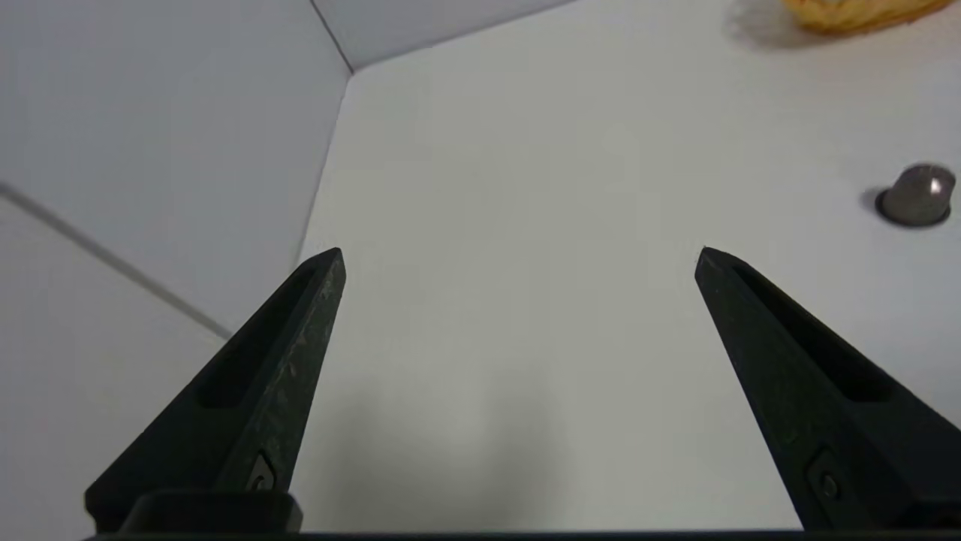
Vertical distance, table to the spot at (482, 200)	0.000 meters
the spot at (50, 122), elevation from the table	0.202 meters
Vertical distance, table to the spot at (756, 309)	0.196 meters
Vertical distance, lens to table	0.293 meters
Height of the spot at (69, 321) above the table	0.145 meters
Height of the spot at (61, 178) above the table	0.183 meters
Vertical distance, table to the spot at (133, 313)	0.116 meters
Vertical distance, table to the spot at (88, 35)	0.213 meters
